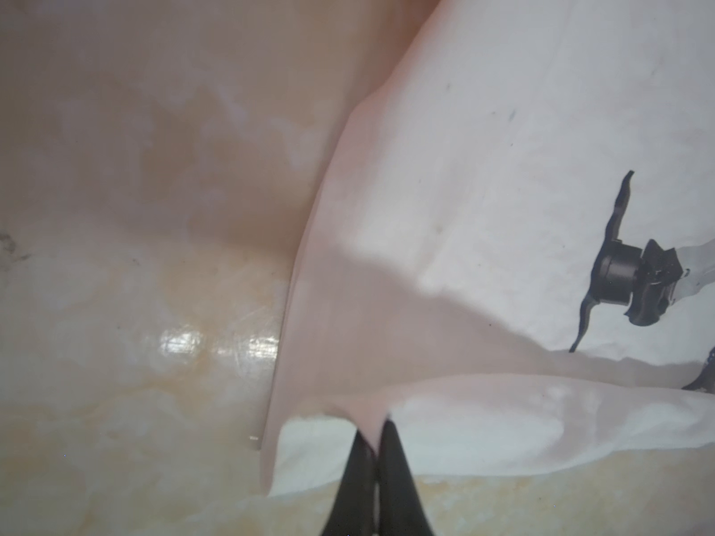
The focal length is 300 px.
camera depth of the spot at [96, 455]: 14.1 cm
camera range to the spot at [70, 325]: 12.3 cm
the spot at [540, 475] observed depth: 24.6 cm
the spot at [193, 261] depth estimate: 12.8 cm
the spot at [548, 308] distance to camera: 18.2 cm
